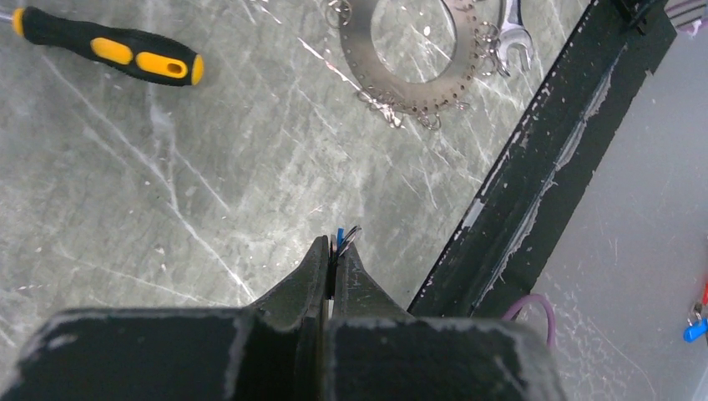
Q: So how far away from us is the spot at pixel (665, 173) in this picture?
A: Roughly 0.453 m.
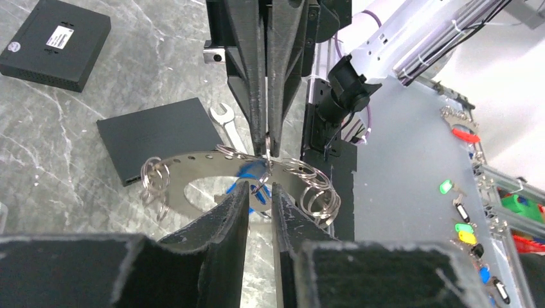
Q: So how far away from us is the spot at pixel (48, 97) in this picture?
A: Roughly 0.406 m.
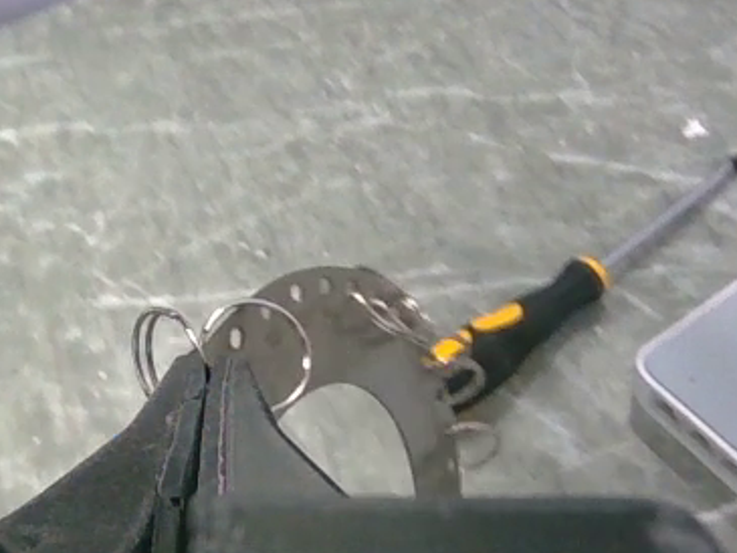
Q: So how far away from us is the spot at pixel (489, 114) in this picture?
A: Roughly 0.487 m.
